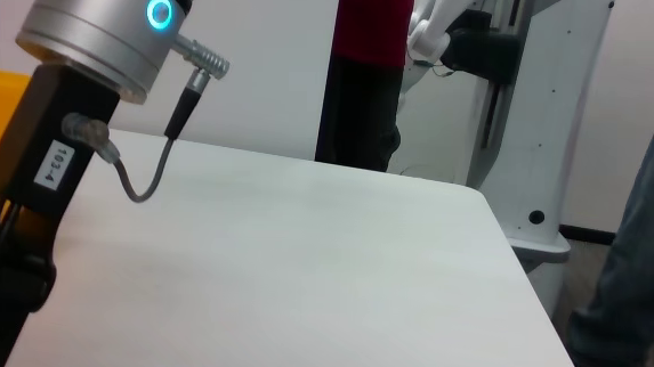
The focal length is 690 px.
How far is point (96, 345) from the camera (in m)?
0.400
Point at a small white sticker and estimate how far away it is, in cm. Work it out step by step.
Position in the image: (58, 165)
Edge pixels: (44, 185), (64, 145)
Span in pixels = sqrt((64 - 44)**2 + (185 - 145)**2) = 45 px
True span ~ 1.7 cm
Distance from the camera = focal length * true span / span in pixels = 690 * 1.7 / 45 = 26.1 cm
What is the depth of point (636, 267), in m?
1.398
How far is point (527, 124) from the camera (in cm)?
199.9
